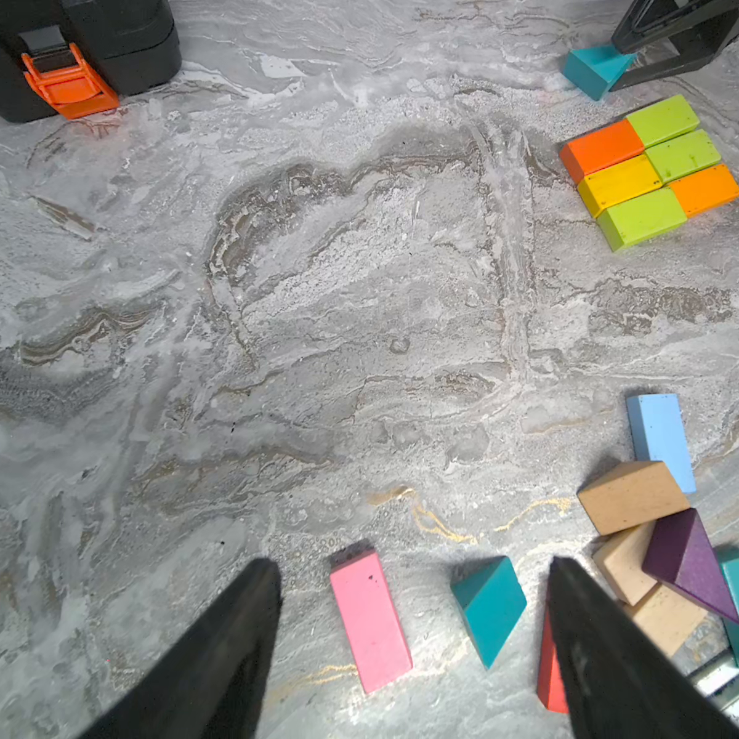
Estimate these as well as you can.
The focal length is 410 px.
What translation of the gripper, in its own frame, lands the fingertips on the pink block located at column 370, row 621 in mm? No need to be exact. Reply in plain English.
26 millimetres left, 145 millimetres down and 81 millimetres forward, relative to the hand.
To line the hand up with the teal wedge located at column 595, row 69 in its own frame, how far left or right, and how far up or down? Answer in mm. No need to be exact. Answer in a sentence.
The alignment correction needed for the teal wedge located at column 595, row 69 in the gripper frame is 145 millimetres right and 126 millimetres up.
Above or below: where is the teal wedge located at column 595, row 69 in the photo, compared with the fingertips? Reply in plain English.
The teal wedge located at column 595, row 69 appears above the fingertips in the photo.
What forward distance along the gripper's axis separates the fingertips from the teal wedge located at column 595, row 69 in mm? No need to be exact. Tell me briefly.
About 330 millimetres along the axis.
